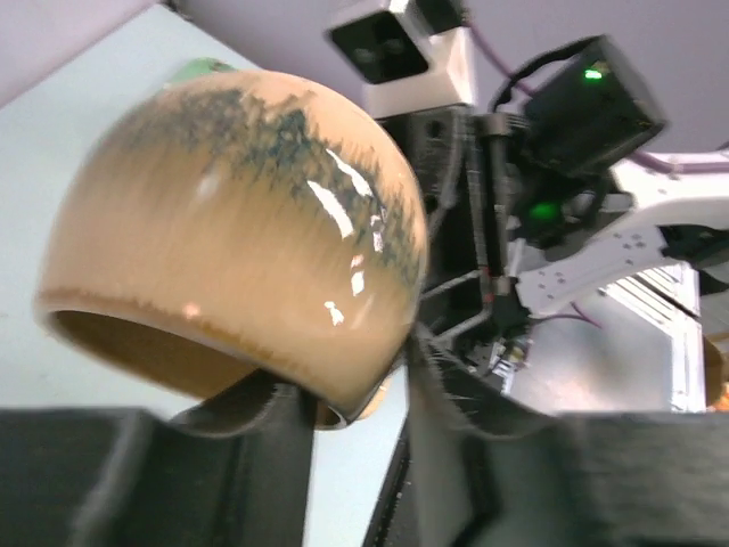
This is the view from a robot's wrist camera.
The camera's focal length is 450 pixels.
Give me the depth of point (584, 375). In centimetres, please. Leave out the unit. 81.9
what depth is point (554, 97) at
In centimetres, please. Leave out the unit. 23.5
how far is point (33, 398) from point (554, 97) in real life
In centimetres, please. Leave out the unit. 57.6
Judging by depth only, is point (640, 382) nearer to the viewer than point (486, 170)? Nope.
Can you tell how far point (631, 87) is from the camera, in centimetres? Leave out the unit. 21.4
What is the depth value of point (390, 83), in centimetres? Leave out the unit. 22.4
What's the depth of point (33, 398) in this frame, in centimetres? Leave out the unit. 48.4
